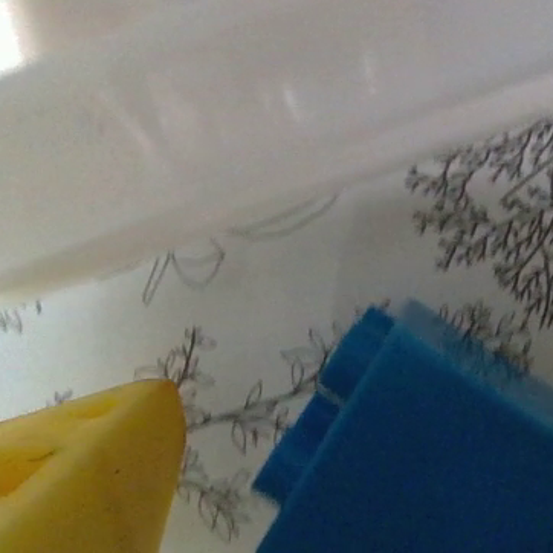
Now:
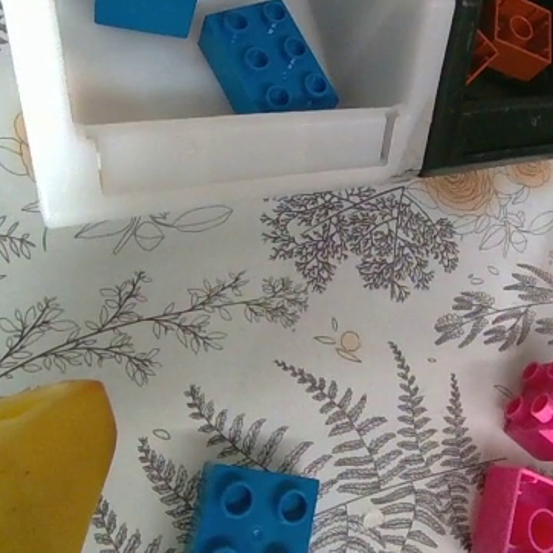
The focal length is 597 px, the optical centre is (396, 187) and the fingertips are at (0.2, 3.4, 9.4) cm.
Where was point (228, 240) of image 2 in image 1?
[348, 239]
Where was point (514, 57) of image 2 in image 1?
out of view
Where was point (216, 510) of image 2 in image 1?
out of view
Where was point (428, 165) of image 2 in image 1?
out of view
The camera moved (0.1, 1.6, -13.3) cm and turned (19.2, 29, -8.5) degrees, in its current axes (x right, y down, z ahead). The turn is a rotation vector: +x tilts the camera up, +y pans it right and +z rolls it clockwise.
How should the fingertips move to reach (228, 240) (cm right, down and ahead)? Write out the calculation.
Same point in image 1: (348, 239)
Lens distortion: small
Corrected for the turn = (348, 239) rotated by (-19.2, -29, 8.5) degrees = (-57, 457)
Parallax in x = -57 - 228 = -285 px
Pixels from centre = -57 - 396 = -453 px
Depth = (focal length · move right - pixels from centre · move ahead) / parallax = (597 · 0.1 - (-453) · (-13.3)) / (-285) = (59.7 - 6024.9) / (-285) = -5965.2 / (-285) = 20.9 cm
Right of the camera = (x - centre x) · depth / focal length = (228 - 396) · 20.9 / 597 = -5.9 cm
Down from the camera = (y - centre y) · depth / focal length = (240 - 187) · 20.9 / 597 = 1.9 cm
From the fingertips = (right, down, depth) - fingertips = (-5.9, 1.9, 20.9) - (0.2, 3.4, 9.4) = (-6.1, -1.5, 11.5) cm
Between the fingers? no
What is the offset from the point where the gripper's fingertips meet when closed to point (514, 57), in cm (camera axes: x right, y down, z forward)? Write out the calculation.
Same point in image 1: out of view, so can't triangulate
Estimated depth ≈ 27.2 cm
Right of the camera = (x - centre x) · depth / focal length = (514 - 396) · 27.2 / 597 = 5.4 cm
Down from the camera = (y - centre y) · depth / focal length = (57 - 187) · 27.2 / 597 = -5.9 cm
From the fingertips = (right, down, depth) - fingertips = (5.4, -5.9, 27.2) - (0.2, 3.4, 9.4) = (5.2, -9.3, 17.8) cm
Between the fingers? no
